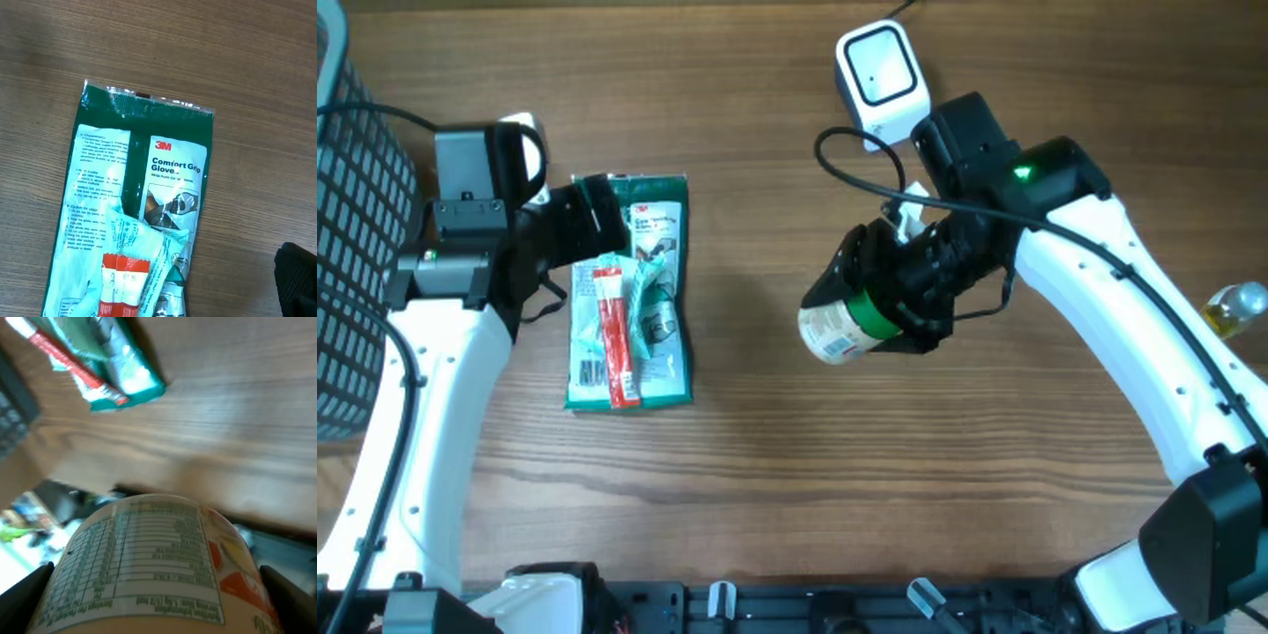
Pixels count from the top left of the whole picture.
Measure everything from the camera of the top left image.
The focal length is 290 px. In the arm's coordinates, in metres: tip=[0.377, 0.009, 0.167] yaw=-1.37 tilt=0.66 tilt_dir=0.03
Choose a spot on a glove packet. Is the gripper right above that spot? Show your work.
Glove packet: pixel (138, 176)
Going straight down, the gripper lands at: (108, 232)
Error right in the picture: about 0.027 m
Error up in the picture: about 0.051 m
Picture right, in the arm's axes = (cos(yaw), sin(yaw)) = (cos(-1.37), sin(-1.37)) = (0.199, -0.980)
Picture up, in the arm's axes = (-sin(yaw), cos(yaw)) = (0.980, 0.199)
Move = error right * picture right + error up * picture up = 0.027 * (0.199, -0.980) + 0.051 * (0.980, 0.199) = (0.055, -0.016) m
Target = tip + move = (0.377, 0.009) + (0.055, -0.016) = (0.432, -0.007) m
Length of the move = sqrt(0.055^2 + (-0.016)^2) = 0.057 m
Lined up (within 0.02 m)? 0.057 >= 0.02, so no
